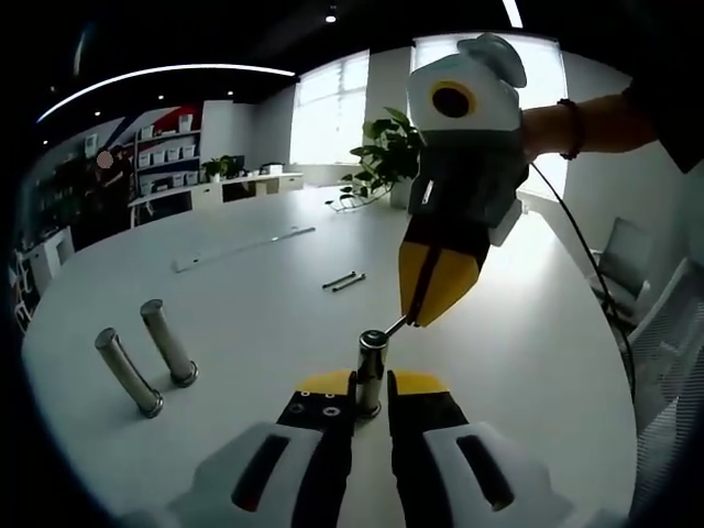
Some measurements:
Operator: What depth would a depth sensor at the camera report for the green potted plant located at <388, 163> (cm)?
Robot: 68.6 centimetres
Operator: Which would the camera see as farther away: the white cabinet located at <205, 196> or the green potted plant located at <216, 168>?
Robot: the green potted plant
